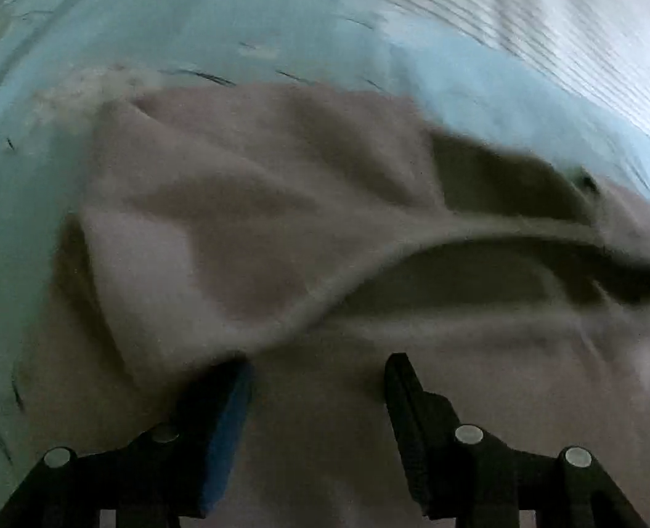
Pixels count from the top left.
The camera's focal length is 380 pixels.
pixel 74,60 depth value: 18.4 cm
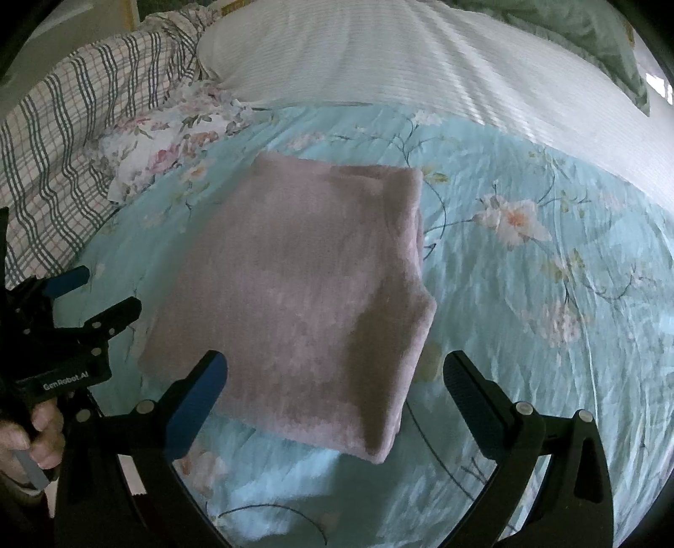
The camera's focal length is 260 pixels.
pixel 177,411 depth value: 6.2 cm
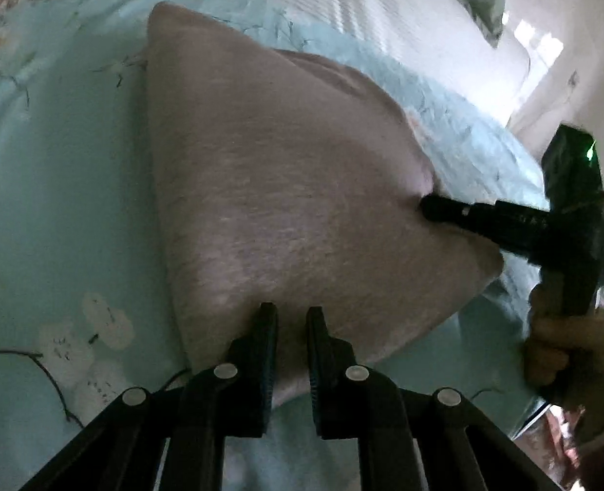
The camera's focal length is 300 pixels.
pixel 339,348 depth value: 9.3 cm
